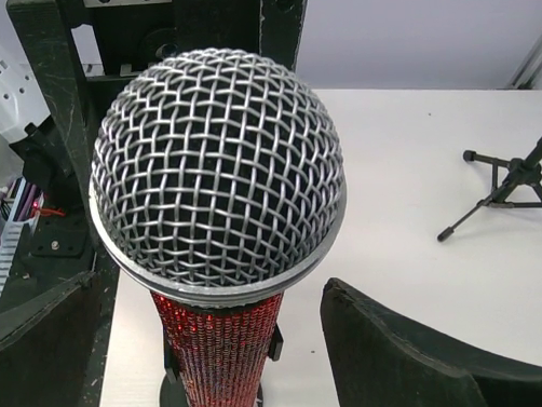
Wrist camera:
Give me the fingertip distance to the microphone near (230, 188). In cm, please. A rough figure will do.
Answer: That's about 8 centimeters.
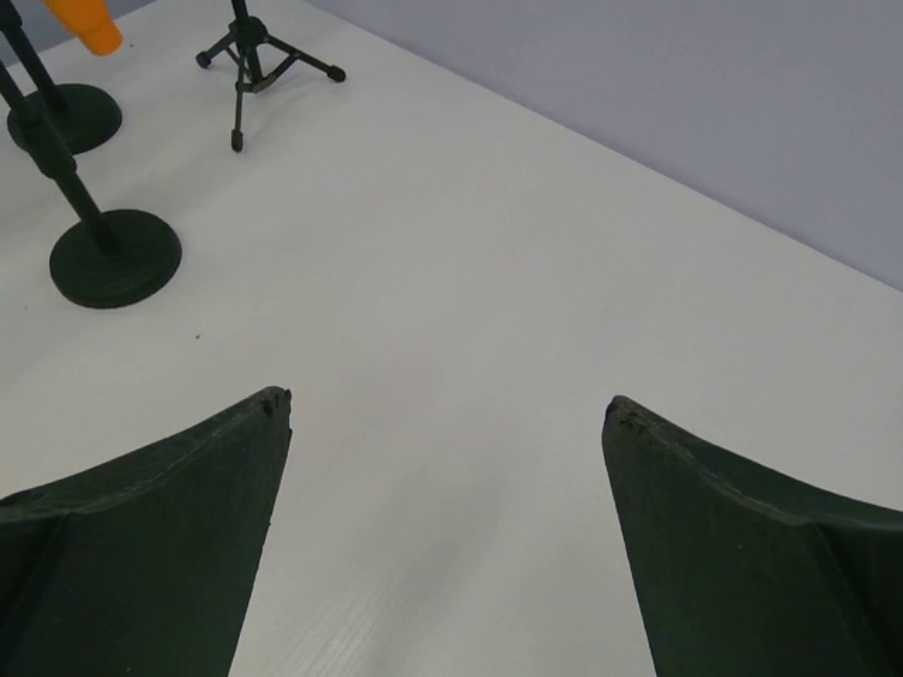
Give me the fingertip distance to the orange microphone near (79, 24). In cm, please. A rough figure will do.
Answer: That's about 39 centimeters.
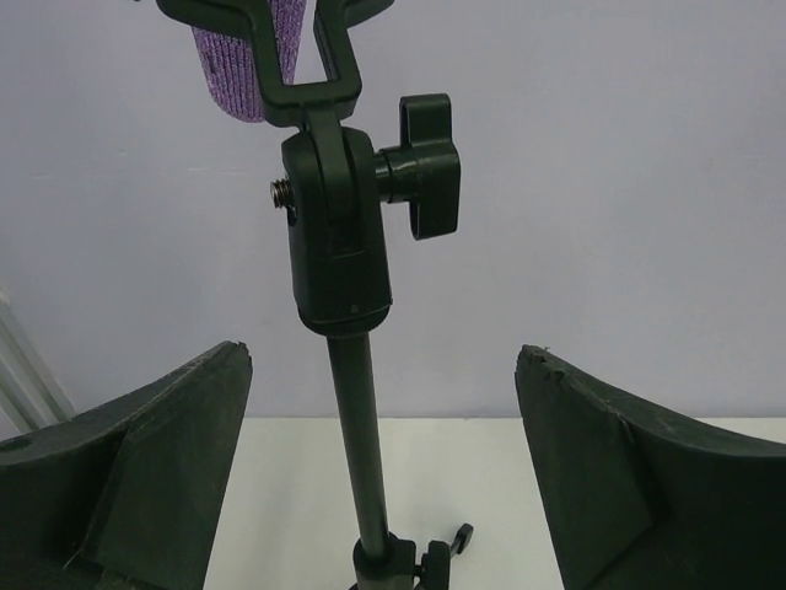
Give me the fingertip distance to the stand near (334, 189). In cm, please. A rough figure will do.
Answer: That's about 7 centimeters.
